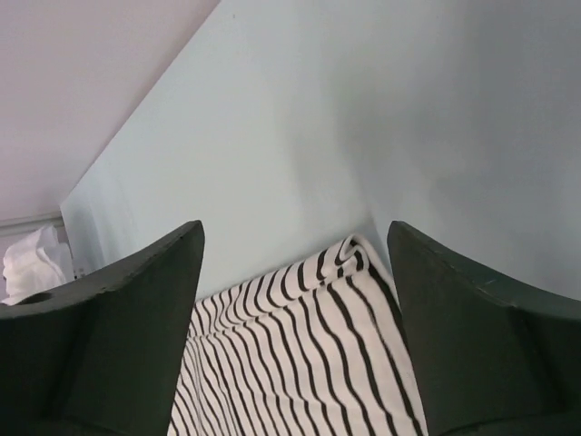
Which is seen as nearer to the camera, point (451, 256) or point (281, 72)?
point (451, 256)

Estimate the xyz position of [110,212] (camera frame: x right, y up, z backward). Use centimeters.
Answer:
(-27.2, 2.6, -55.7)

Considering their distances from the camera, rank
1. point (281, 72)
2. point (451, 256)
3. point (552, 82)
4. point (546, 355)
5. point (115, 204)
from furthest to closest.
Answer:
point (115, 204) → point (281, 72) → point (552, 82) → point (451, 256) → point (546, 355)

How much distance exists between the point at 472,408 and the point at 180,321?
0.09m

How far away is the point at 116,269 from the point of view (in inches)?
3.79

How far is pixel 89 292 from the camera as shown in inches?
3.00

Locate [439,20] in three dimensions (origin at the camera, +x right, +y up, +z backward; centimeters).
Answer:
(8.6, 11.6, -19.5)

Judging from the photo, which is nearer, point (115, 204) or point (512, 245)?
point (512, 245)

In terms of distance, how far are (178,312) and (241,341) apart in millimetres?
225

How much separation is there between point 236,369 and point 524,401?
304 mm

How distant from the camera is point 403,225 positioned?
136mm

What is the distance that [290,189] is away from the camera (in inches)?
11.19

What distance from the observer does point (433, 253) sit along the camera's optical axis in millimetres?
105

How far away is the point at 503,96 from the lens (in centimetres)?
17.6

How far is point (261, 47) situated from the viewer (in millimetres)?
292

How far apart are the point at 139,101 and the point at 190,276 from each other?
1.261ft

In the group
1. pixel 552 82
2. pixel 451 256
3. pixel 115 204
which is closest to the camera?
pixel 451 256

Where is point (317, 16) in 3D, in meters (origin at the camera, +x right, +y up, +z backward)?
(0.023, 0.151, -0.250)

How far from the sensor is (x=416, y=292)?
0.12 metres

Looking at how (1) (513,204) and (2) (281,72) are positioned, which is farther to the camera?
(2) (281,72)

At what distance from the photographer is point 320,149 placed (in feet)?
0.85

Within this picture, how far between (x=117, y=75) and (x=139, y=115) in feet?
0.25

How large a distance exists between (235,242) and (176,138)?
0.15 m
